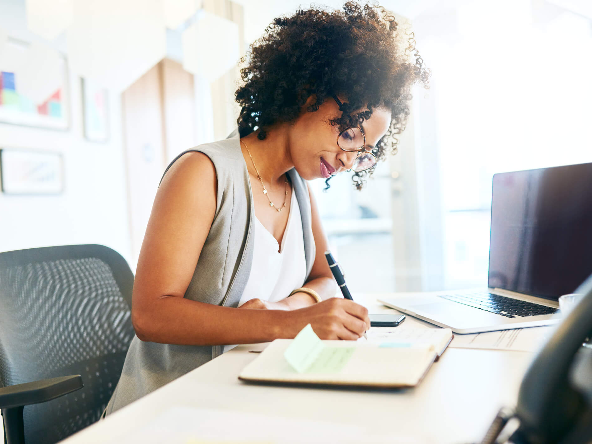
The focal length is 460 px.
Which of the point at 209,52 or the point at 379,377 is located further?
the point at 209,52

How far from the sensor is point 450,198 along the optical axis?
8.87 feet

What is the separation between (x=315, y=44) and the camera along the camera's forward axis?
106 cm

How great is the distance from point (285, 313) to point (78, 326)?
53 cm

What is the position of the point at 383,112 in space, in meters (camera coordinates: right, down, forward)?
(0.20, -0.25, 1.06)

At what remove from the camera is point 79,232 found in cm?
327

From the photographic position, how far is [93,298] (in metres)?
1.09

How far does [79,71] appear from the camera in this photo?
304cm

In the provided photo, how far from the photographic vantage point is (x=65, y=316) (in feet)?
3.33

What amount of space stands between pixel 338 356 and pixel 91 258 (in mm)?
755

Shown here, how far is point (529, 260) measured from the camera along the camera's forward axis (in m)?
1.10

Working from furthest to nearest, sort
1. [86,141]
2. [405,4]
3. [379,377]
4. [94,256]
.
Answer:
1. [86,141]
2. [405,4]
3. [94,256]
4. [379,377]

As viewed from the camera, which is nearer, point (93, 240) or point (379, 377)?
point (379, 377)

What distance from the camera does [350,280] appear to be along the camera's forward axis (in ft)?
9.67

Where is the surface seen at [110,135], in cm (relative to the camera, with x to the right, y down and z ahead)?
(-145, -67, 358)

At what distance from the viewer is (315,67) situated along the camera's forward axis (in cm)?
105

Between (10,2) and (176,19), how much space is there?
995 millimetres

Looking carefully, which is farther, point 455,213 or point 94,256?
point 455,213

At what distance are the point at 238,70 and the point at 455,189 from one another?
1544mm

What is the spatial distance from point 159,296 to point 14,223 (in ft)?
8.22

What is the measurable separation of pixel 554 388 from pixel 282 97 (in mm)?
910

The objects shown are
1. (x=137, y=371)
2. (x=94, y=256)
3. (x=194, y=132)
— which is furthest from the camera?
(x=194, y=132)

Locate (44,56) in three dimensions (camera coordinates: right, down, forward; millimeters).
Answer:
(-1635, -1073, 2983)
